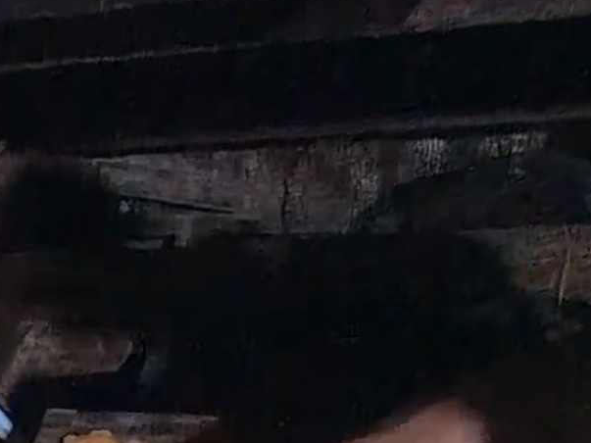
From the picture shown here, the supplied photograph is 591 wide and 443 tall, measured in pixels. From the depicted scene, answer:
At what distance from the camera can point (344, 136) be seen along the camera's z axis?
3.869 ft

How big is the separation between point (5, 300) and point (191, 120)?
0.45 meters

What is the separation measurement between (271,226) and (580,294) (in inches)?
25.40

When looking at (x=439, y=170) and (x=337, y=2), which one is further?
(x=439, y=170)

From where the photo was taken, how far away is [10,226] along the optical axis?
1.00 m

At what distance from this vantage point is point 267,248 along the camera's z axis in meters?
1.01

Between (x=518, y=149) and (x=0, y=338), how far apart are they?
3.000 feet

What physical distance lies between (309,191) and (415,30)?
68.3cm

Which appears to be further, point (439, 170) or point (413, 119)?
point (439, 170)

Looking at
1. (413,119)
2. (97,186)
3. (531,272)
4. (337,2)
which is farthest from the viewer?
(97,186)

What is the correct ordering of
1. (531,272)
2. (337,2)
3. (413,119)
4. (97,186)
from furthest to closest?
(97,186), (413,119), (531,272), (337,2)

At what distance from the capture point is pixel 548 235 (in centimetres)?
84.4

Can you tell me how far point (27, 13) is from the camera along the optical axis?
59.4 centimetres

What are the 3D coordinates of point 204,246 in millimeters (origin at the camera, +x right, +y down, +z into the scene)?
(-128, 36, 984)

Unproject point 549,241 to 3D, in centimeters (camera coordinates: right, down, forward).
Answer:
(28.6, 2.5, 83.6)

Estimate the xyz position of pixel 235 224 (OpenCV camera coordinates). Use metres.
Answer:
(-0.116, 0.008, 1.370)

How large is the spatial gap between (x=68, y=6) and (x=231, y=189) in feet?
2.46

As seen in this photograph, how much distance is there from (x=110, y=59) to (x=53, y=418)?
1.135ft

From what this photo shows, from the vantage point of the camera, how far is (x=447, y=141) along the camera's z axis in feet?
4.44

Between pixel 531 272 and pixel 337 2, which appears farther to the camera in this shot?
pixel 531 272

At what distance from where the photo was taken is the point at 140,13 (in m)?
0.60

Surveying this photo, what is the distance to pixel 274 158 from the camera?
1278 millimetres

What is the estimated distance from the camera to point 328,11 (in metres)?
0.60
